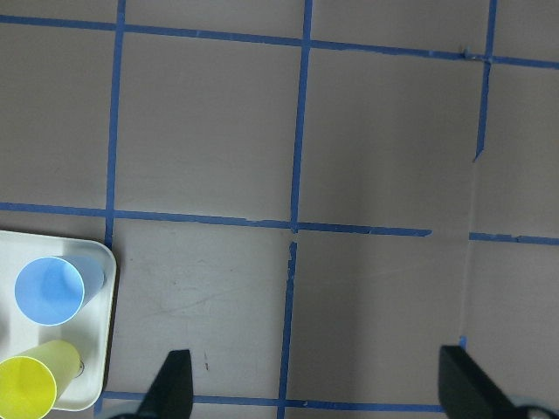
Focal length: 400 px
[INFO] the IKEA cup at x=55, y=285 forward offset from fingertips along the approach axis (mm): 307
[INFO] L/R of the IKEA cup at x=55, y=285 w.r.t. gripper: left
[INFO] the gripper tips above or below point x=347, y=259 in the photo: below
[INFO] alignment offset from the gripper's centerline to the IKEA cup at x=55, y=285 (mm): left 278, then down 63
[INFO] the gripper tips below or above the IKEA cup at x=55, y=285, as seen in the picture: below
